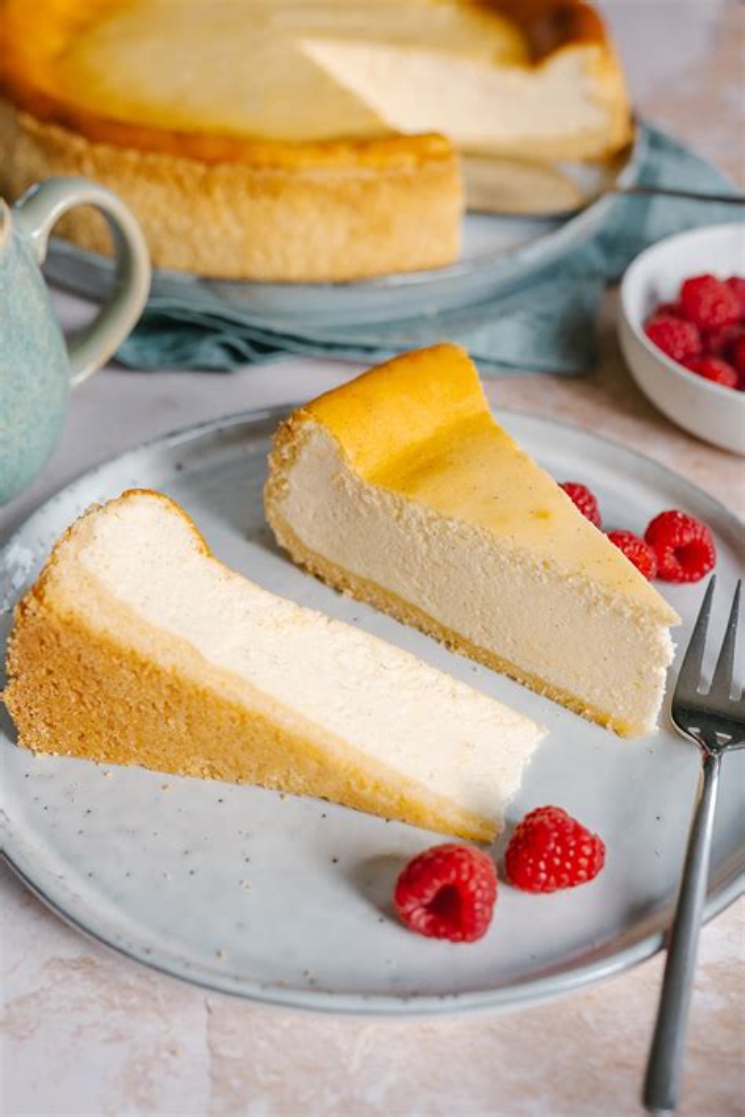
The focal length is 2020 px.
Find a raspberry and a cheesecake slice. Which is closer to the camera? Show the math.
Raspberry: at (552, 852), depth ≈ 45.1 cm
Cheesecake slice: at (467, 538), depth ≈ 51.6 cm
Comparison: 45.1 < 51.6
Closer: raspberry
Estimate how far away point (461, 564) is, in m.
0.522
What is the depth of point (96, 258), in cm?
61.0
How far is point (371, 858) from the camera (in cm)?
46.3
